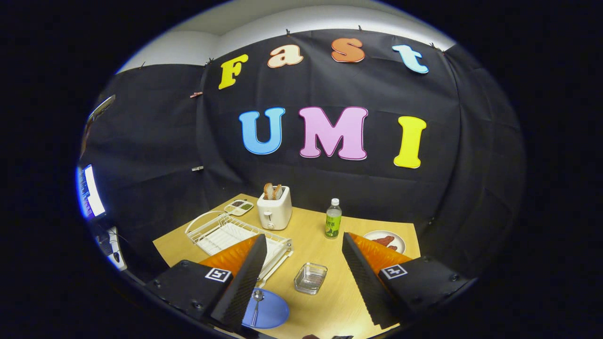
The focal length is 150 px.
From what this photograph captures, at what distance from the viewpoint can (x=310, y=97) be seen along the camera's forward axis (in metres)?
0.723

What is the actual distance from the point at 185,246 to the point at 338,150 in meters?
0.944

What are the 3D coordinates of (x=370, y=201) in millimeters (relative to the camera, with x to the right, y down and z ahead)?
(363, 166, 808)

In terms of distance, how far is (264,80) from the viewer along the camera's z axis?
0.757 metres

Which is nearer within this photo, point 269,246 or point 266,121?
point 269,246

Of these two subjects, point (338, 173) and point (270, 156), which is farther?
point (270, 156)

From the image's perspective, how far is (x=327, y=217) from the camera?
1.925 ft

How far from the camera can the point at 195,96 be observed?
2.860ft

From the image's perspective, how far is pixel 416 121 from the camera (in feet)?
1.962

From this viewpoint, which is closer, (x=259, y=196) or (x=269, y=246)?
(x=269, y=246)

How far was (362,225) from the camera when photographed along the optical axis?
0.675 metres

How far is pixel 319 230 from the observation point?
66.1cm

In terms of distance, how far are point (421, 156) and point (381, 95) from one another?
0.417 metres

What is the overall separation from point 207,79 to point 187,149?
733 millimetres

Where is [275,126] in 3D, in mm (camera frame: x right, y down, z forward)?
(-173, -324, 832)

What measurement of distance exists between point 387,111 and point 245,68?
38.20 inches

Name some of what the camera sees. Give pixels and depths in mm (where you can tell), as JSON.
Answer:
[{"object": "blue plate", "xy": [271, 311]}, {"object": "glass dish", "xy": [311, 278]}, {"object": "table", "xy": [306, 226], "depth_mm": 700}]

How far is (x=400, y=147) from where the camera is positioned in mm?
672
